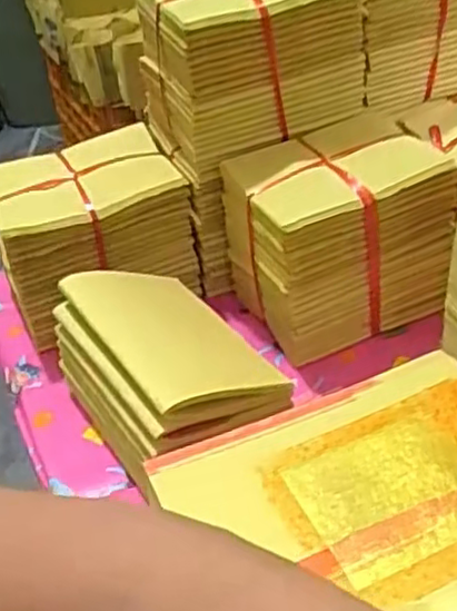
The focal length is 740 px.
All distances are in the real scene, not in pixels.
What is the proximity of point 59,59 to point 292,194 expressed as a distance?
1.803 meters

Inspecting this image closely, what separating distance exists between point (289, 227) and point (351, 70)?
0.171m

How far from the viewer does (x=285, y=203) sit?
58.9cm

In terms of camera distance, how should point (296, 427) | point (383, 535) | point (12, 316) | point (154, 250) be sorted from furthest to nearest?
1. point (12, 316)
2. point (154, 250)
3. point (296, 427)
4. point (383, 535)

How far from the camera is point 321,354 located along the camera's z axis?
0.628m

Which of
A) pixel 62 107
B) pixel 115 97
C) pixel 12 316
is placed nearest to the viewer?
pixel 12 316

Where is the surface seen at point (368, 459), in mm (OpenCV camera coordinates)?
(88, 96, 464)

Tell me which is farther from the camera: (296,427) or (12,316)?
(12,316)

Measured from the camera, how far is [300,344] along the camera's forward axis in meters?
0.610

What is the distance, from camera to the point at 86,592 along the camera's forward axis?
0.639ft

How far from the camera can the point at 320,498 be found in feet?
1.445

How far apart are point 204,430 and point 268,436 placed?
0.047 meters

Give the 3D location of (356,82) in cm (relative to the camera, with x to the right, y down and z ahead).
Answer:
(10.8, -18.8, 62.7)

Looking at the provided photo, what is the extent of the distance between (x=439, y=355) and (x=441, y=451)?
0.276 ft

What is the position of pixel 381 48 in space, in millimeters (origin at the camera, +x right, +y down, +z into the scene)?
(127, -212, 613)

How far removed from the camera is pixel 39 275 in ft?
2.075

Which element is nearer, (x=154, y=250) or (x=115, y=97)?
(x=154, y=250)

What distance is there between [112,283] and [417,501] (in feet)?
0.954

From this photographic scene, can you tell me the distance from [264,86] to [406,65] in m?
0.132

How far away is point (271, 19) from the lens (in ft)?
1.844

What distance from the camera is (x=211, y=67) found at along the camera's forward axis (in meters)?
0.576

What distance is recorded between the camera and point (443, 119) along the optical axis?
2.138ft

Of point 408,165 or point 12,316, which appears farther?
point 12,316
